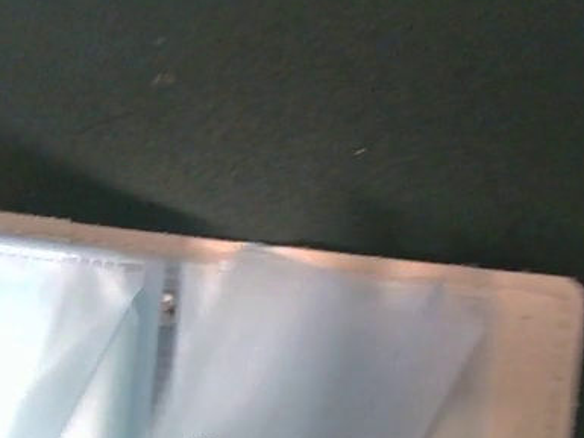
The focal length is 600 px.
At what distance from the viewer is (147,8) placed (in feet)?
0.445

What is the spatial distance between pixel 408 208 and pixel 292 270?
2.6 centimetres

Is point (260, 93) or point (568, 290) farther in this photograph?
point (260, 93)

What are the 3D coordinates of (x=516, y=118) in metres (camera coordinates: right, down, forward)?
(0.043, -0.019, 0.113)

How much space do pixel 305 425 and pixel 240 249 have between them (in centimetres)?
3.8

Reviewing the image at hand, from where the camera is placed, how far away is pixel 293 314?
0.384 ft

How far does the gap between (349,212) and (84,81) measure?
0.067 m

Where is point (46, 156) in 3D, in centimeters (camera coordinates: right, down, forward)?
(-5.5, -1.4, 13.9)

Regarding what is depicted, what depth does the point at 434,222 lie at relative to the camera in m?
0.115

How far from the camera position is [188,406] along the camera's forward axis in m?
0.120

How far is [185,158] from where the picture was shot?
13.0 centimetres

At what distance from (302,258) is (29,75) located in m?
0.078

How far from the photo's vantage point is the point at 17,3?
0.474 feet

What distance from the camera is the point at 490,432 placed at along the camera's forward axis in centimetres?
10.7

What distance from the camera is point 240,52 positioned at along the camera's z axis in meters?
0.129

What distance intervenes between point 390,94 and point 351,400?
0.061m

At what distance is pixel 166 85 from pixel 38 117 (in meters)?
0.032

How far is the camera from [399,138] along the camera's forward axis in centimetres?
11.8

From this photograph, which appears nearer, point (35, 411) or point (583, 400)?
point (583, 400)

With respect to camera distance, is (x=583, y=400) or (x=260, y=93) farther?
(x=260, y=93)

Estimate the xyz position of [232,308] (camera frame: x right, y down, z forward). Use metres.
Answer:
(-0.012, 0.018, 0.120)
